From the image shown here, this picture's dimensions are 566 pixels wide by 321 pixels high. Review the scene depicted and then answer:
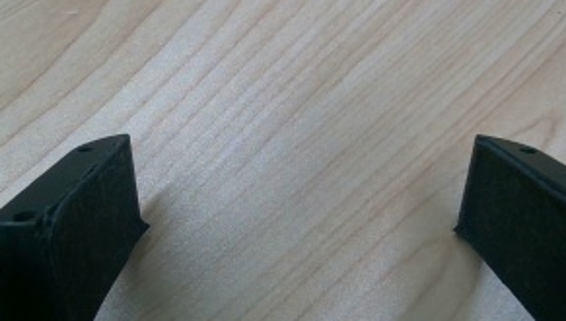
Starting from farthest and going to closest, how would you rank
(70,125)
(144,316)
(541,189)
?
(70,125) → (144,316) → (541,189)

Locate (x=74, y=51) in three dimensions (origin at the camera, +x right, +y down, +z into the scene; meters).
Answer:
(-0.064, -0.033, 0.129)

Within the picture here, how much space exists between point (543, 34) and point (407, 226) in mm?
81

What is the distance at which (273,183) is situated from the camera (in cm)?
11.3

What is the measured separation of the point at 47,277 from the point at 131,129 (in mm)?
65

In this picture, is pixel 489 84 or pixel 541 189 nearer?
pixel 541 189

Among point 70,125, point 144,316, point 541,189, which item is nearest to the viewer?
point 541,189

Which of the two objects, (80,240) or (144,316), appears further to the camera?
(144,316)

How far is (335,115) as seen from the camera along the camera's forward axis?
0.400 ft

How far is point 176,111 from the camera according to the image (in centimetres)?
12.1

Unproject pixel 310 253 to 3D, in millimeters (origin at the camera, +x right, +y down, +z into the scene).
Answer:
(7, 23, 105)

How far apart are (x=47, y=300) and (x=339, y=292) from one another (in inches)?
2.52

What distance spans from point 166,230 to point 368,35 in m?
0.085

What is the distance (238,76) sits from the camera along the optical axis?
4.99 inches

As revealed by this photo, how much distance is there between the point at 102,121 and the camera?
119mm

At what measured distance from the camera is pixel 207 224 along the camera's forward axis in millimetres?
108

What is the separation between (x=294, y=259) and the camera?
10.4cm

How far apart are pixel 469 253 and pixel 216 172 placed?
0.068 m

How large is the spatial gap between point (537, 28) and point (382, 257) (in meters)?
0.093

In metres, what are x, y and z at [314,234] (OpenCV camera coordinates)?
(0.008, 0.019, 0.107)

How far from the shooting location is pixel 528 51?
133 mm

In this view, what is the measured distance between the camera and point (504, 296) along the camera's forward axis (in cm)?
10.2

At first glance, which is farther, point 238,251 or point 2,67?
point 2,67
